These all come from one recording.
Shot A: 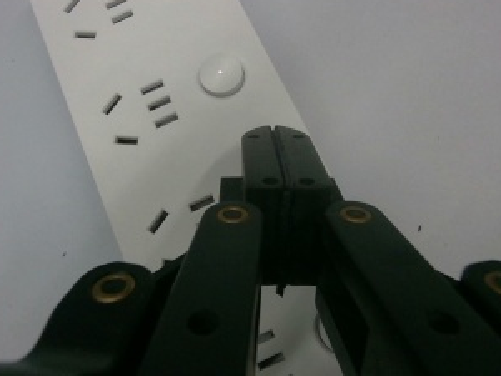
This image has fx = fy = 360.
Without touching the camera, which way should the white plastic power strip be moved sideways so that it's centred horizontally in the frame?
Right
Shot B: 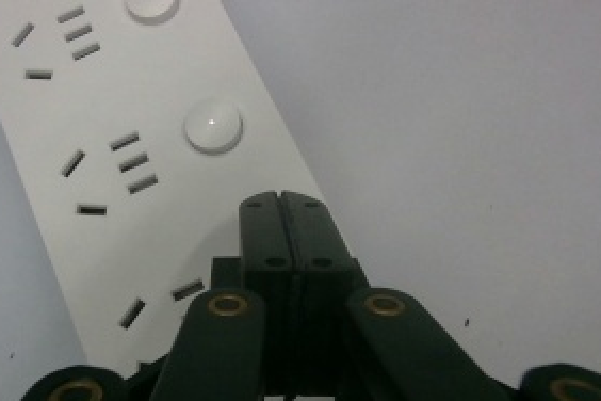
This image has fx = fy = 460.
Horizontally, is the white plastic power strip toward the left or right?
Left
